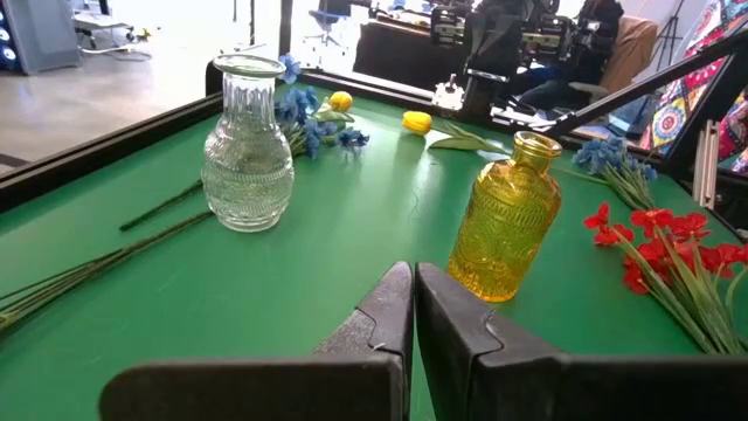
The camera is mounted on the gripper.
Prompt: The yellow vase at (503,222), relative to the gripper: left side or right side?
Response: right

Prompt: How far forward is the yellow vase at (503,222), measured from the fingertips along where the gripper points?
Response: Close to 0.157 m.

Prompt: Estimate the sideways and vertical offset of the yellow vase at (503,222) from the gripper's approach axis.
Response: You'd move 0.079 m right and 0.043 m down.

